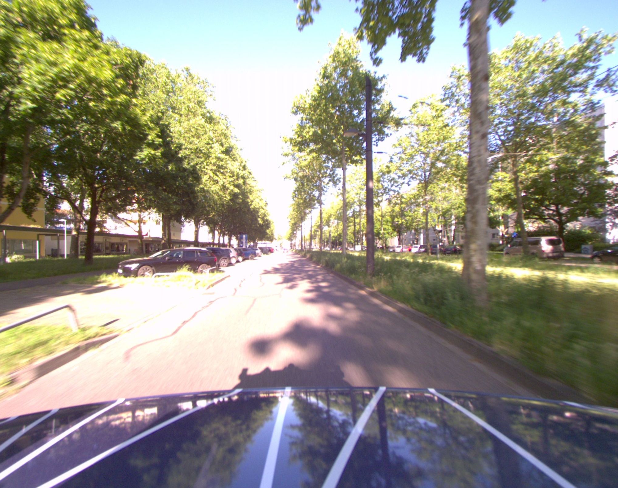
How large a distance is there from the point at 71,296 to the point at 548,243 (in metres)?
32.4

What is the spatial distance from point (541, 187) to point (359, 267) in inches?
972

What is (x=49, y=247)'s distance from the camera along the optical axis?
3360 cm

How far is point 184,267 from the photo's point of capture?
43.5ft

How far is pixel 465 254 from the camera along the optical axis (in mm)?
5495

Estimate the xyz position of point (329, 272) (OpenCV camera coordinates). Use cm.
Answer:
(109, 172, 1662)

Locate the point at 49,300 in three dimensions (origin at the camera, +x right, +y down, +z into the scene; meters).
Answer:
(-7.52, 1.64, 7.45)

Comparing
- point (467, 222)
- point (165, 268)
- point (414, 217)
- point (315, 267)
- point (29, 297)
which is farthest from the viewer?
point (414, 217)

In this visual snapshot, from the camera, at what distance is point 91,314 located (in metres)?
6.33

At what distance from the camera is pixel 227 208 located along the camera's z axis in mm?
38467

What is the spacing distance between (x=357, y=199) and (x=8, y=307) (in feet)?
170

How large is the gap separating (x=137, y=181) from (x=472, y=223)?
55.4ft

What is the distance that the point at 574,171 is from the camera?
27.0m

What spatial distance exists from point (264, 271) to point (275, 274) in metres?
1.80

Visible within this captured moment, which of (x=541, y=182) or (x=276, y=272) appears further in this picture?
(x=541, y=182)

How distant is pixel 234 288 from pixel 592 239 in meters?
47.3

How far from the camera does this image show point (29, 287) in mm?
9367

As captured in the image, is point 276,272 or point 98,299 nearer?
point 98,299

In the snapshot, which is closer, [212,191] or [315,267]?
[315,267]

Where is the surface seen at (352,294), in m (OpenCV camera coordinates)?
(1.40, 1.70, 9.46)

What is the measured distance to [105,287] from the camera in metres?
9.67

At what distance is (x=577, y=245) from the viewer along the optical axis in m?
38.3

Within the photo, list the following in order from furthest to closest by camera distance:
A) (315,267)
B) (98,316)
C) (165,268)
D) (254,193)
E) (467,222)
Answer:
(254,193), (315,267), (165,268), (98,316), (467,222)
